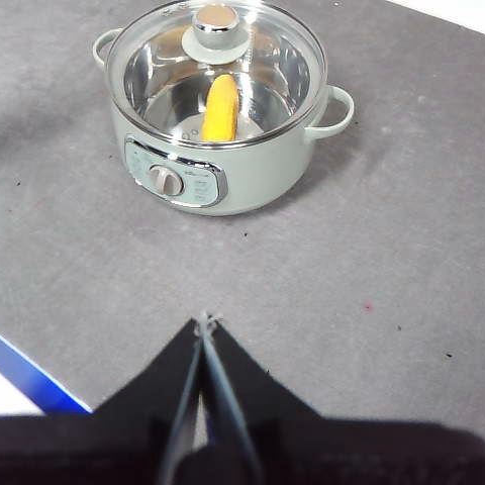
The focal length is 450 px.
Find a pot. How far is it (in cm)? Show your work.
Position in the image: (250, 172)
Edges: (121, 150), (324, 50)
Size in the image = √((324 - 121)² + (150 - 50)²) = 226 px
True size ≈ 24.4 cm
Depth = focal length · true size / size in the image = 450 · 24.4 / 226 = 48.6 cm
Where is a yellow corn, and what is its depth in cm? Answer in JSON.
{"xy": [219, 107], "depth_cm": 54.8}
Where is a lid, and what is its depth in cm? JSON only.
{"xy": [216, 61], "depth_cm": 45.9}
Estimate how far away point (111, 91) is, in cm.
49.0
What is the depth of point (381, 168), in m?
0.588
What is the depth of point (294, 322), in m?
0.487
